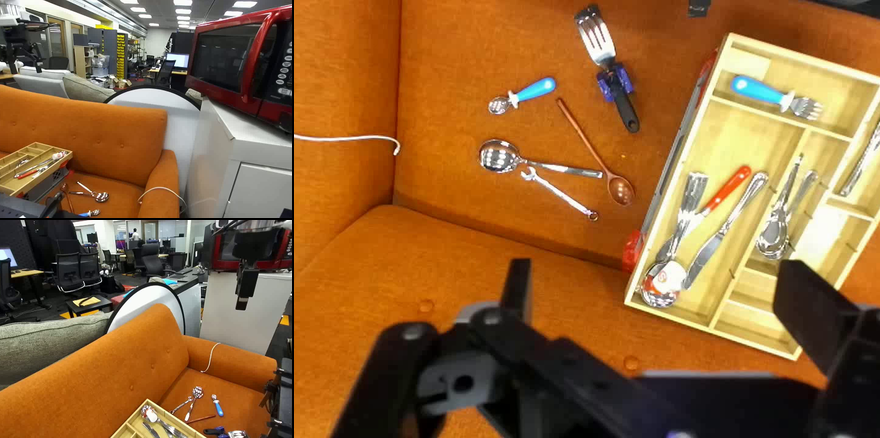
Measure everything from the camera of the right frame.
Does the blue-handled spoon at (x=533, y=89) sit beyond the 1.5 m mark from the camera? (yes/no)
No

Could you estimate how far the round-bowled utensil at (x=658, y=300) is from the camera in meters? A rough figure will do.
0.76

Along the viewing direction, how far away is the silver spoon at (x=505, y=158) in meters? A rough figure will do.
0.85

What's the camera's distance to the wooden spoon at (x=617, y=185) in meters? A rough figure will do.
0.84

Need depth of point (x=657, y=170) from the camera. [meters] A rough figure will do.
0.84

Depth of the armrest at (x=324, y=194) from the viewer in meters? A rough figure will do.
0.82

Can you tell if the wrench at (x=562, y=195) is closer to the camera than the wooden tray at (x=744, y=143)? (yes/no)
No

